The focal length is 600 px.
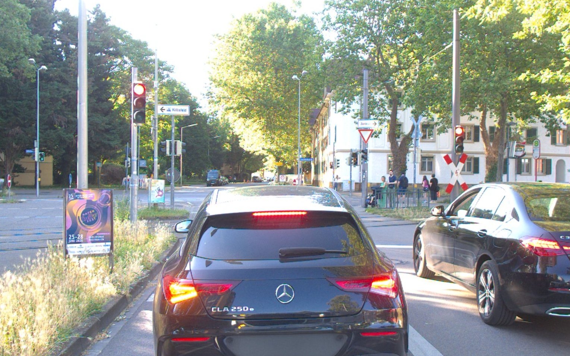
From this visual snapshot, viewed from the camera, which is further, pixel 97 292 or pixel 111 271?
pixel 111 271

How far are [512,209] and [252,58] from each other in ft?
189

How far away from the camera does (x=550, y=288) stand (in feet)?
17.8

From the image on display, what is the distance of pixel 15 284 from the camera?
6.69 meters

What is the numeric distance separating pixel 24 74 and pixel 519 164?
46400 millimetres

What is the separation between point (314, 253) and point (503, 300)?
305 cm

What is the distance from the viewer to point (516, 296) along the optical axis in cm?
576

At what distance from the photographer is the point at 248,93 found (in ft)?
210

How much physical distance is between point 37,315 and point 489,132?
59.2m

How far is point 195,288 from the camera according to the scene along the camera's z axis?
366cm

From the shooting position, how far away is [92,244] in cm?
817

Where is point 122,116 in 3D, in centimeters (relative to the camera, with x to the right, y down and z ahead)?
(-1811, -651, 6684)

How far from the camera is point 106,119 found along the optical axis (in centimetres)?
5808

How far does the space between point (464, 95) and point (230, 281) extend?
31.7 m

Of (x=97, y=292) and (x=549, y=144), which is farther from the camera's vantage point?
(x=549, y=144)

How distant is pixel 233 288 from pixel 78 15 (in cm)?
587

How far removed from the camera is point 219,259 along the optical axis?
371 cm

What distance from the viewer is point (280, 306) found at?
11.2ft

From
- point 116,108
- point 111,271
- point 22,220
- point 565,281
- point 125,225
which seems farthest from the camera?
point 116,108

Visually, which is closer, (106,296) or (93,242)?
(106,296)

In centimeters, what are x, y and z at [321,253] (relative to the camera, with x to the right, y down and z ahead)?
(23, 45, 382)

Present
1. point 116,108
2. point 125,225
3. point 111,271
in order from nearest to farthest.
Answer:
point 111,271 < point 125,225 < point 116,108

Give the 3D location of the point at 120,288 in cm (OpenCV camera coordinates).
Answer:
(-207, 132, 756)
